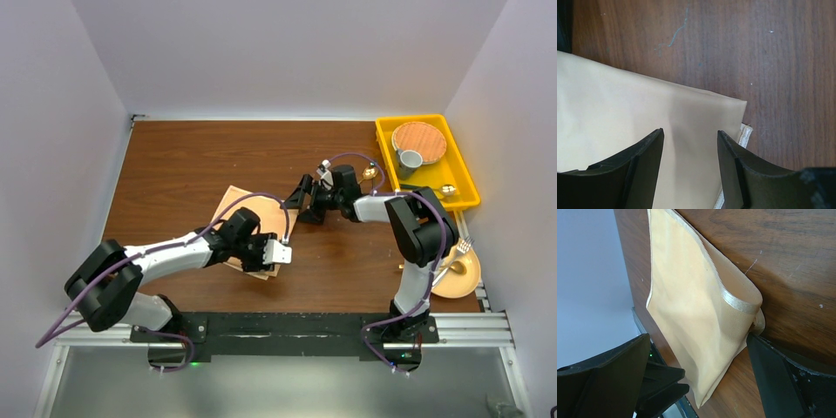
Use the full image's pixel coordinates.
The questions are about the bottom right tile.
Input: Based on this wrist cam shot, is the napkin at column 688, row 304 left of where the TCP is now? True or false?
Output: true
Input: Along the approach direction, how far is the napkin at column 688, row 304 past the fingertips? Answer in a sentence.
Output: In the pointing direction, the distance still to close between the jaws and the napkin at column 688, row 304 is 8 cm.
